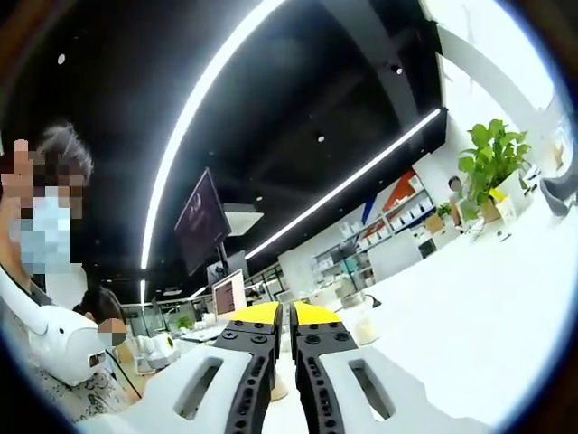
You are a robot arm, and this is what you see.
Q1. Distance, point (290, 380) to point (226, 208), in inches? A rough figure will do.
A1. 125 in

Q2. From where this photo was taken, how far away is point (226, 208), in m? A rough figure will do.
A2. 3.22 m

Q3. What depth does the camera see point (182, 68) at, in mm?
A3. 1273 mm

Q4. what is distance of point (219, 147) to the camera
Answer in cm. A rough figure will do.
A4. 242 cm

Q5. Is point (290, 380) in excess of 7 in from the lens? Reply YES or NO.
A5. YES

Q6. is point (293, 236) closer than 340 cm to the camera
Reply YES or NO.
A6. NO

